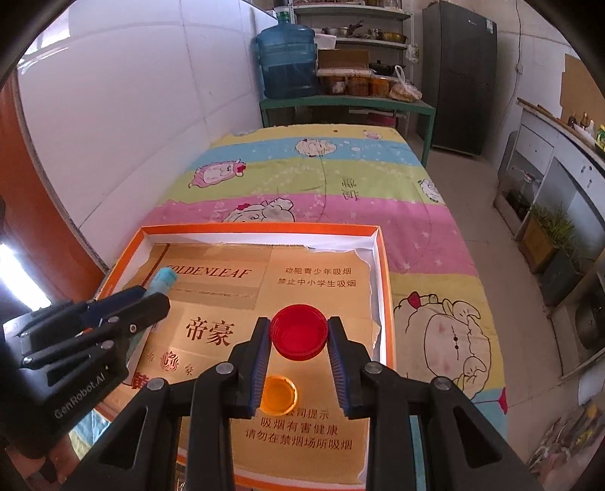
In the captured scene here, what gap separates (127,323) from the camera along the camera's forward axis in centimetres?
10.4

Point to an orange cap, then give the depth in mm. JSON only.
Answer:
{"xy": [278, 395], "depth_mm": 150}

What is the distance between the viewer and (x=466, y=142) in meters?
1.498

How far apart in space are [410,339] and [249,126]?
3.067 ft

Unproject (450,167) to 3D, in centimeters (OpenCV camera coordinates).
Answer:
(117.6, -75.1, 142.5)

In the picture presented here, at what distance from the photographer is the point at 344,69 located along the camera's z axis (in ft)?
2.549

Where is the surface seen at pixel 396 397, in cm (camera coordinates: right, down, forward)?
(3.1, 4.3, 6.1)

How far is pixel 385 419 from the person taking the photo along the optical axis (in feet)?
0.175

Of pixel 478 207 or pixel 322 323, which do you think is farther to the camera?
pixel 478 207

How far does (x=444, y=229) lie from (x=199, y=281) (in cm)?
30.3

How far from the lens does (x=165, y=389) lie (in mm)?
64

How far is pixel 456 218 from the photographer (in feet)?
3.443

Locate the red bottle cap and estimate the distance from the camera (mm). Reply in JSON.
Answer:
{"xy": [299, 331], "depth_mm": 117}

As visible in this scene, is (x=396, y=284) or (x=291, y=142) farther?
(x=291, y=142)

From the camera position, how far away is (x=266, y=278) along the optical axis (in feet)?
0.745

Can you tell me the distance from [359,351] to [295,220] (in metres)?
0.215

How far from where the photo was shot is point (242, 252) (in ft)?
0.830

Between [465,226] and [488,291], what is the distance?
0.416m

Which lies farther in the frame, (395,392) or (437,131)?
(437,131)
